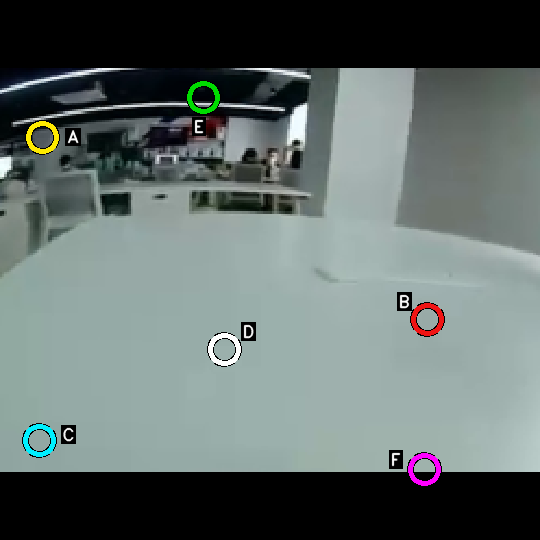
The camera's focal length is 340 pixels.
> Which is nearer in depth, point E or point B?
point B
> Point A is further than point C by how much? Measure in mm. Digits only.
4614
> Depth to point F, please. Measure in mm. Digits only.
139
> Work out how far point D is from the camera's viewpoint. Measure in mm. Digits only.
241
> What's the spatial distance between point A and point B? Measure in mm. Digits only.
6534
